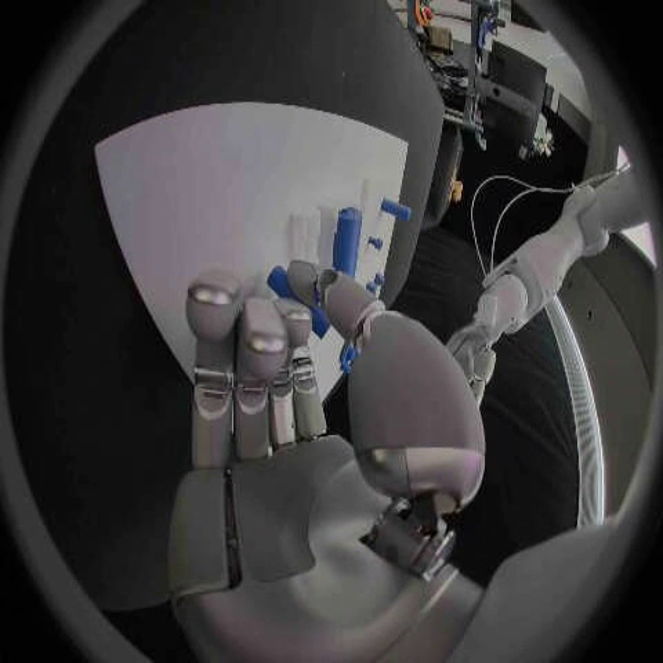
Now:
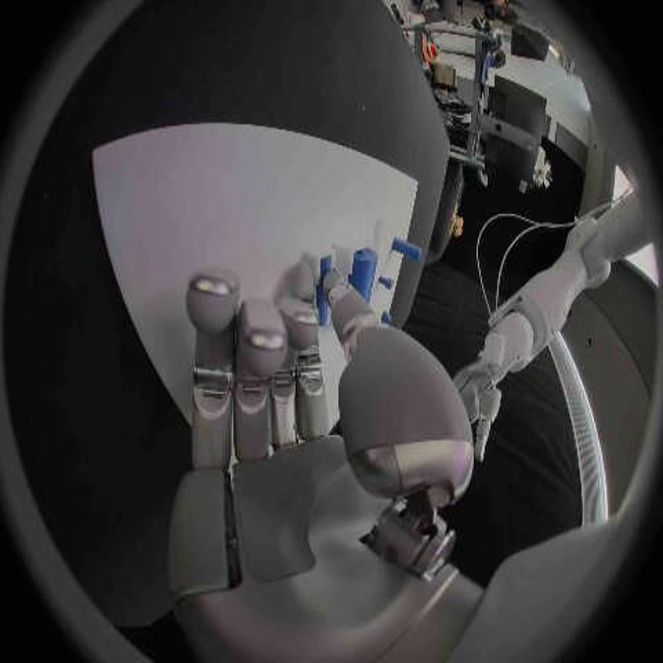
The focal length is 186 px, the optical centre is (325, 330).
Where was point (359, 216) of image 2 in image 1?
[348, 178]
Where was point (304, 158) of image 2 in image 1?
[292, 127]
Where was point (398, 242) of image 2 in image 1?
[388, 203]
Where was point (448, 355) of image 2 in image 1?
[443, 318]
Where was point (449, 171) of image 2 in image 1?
[446, 135]
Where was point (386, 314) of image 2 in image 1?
[379, 276]
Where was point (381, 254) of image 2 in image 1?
[369, 214]
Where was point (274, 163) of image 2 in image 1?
[264, 135]
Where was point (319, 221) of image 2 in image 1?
[309, 184]
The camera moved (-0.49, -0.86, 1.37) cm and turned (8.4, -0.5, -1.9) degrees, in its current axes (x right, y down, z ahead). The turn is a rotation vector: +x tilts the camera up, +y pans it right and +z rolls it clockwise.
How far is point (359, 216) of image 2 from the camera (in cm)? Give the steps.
In image 1: (348, 178)
Lens distortion: too large to triangulate
Depth ≈ 16.9 cm
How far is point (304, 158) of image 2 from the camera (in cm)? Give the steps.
In image 1: (292, 127)
Lens distortion: too large to triangulate
Depth ≈ 10.0 cm
